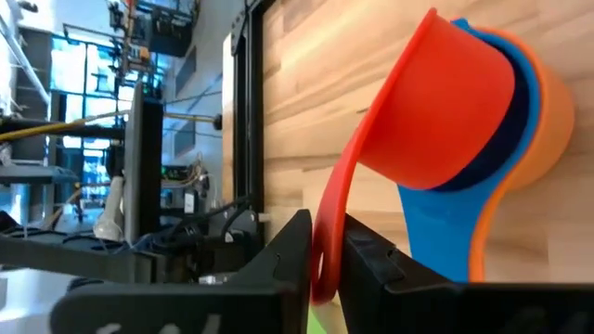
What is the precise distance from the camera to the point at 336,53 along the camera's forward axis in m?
0.31

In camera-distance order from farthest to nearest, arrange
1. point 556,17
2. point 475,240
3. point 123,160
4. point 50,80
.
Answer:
point 50,80 → point 123,160 → point 556,17 → point 475,240

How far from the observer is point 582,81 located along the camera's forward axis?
14.9cm

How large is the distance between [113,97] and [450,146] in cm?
543.5

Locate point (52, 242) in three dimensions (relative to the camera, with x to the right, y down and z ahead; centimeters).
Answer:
(-29.5, 8.9, 36.3)

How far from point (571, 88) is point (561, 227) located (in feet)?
0.23

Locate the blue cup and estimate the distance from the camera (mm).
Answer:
(436, 233), 145 mm

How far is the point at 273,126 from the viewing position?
1.393 feet

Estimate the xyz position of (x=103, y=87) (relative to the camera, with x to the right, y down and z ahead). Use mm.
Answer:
(-2906, -1241, 4543)

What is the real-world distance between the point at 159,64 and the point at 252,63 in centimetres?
535.1

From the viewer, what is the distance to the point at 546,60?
6.35 inches

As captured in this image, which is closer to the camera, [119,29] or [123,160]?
[123,160]

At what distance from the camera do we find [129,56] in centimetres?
456.2

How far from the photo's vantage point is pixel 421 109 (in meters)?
0.10

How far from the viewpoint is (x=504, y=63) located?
0.369ft

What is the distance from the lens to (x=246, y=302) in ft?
0.12

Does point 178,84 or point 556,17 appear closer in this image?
point 556,17

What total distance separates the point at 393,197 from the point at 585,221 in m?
0.12
